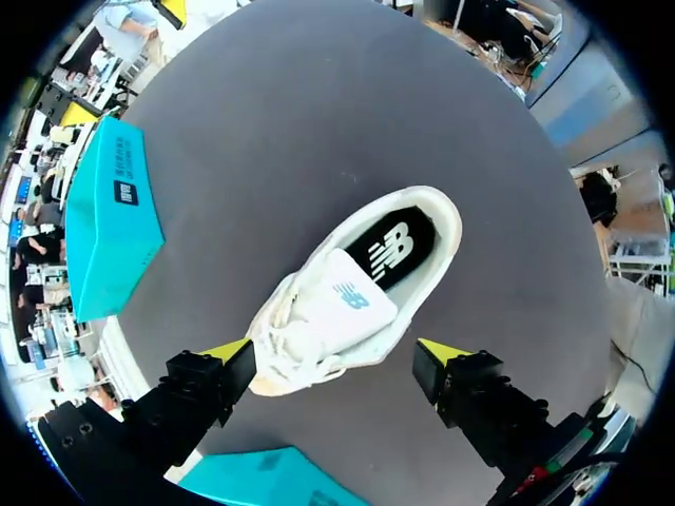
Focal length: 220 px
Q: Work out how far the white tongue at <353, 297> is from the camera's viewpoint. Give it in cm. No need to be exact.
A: 15
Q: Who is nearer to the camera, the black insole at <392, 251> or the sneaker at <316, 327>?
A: sneaker
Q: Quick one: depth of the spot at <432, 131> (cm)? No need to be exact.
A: 24
